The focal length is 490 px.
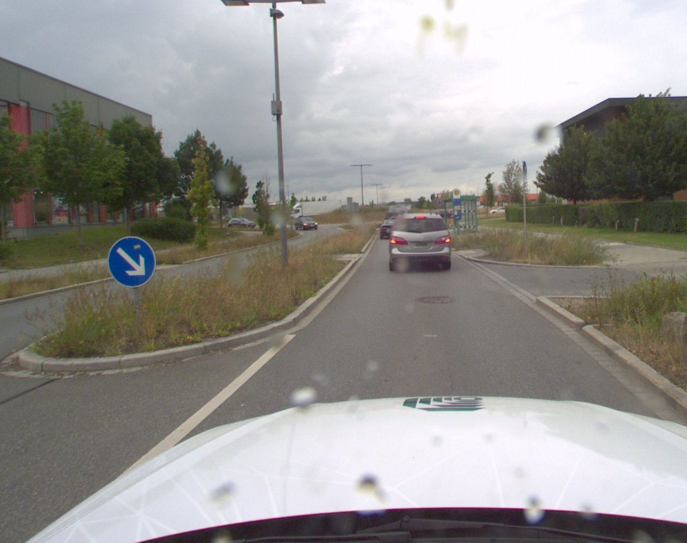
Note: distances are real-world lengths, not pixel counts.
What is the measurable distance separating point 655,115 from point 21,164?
2816 centimetres

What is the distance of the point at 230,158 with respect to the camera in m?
53.9

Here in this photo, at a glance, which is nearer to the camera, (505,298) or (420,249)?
(505,298)

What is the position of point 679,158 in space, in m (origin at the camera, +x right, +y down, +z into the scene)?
(14.67, -4.74, 18.45)

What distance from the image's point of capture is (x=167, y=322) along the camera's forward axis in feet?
20.0

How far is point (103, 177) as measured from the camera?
28.0 m

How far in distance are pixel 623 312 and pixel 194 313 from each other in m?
5.75

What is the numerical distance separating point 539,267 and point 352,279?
4.86 m

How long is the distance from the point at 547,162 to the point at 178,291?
29.9 metres

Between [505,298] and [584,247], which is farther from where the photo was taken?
[584,247]

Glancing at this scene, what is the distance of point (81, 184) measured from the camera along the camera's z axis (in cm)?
2924

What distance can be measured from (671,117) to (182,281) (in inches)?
812

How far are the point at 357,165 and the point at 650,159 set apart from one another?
38.3 m

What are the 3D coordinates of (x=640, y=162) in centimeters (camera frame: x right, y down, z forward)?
(1274, -448, 1846)

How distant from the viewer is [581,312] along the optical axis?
638cm

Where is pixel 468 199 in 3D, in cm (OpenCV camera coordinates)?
(829, -464, 3073)

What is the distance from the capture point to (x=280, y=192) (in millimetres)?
12749

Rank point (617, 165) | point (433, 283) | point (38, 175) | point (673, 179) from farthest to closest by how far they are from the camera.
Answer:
point (38, 175) > point (617, 165) > point (673, 179) > point (433, 283)

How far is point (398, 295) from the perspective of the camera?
9340 millimetres

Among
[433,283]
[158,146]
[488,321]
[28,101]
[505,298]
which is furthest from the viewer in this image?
[28,101]

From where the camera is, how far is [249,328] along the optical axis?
6.76 m

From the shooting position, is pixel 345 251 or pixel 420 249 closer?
pixel 420 249

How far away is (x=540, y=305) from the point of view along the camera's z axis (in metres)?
7.58
